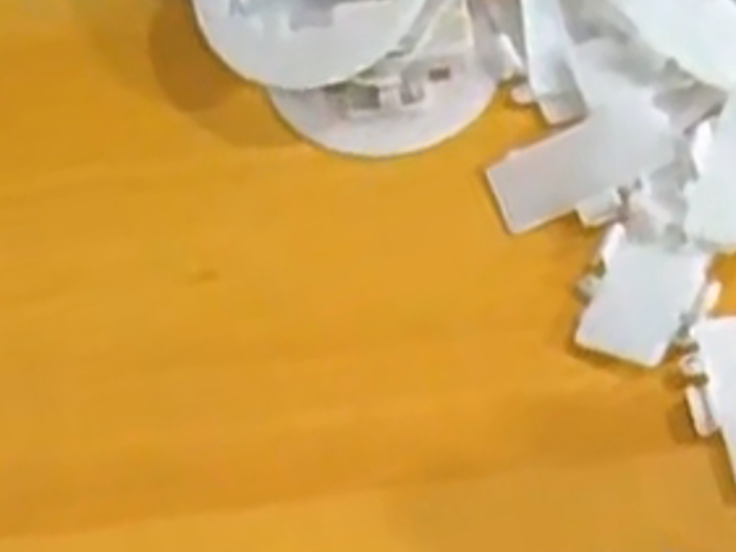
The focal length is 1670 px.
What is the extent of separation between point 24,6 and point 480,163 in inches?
5.90

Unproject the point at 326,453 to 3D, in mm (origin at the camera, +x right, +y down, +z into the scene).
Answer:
(-11, 45, 420)

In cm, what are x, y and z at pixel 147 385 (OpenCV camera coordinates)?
(-5.8, 2.9, 43.8)

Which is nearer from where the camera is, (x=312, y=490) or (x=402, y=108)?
(x=312, y=490)

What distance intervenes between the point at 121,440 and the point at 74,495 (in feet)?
0.061

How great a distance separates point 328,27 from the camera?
1.496 feet

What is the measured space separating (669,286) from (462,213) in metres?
0.060

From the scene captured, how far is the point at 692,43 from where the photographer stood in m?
0.455

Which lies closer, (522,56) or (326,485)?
(326,485)

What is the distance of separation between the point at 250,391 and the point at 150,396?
0.087 ft

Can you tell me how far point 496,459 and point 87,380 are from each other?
11.1 cm

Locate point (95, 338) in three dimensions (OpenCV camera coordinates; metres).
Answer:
(-0.073, 0.017, 0.448)

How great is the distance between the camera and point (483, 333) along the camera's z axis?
43.5 centimetres

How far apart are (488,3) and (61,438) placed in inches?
6.83

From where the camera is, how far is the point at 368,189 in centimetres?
46.2

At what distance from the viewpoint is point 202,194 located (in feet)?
1.534

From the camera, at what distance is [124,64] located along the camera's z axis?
491mm

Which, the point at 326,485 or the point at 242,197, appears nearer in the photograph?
the point at 326,485

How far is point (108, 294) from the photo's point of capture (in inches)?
17.90

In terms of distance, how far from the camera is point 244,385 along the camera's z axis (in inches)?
17.09

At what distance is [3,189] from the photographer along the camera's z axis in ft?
1.566
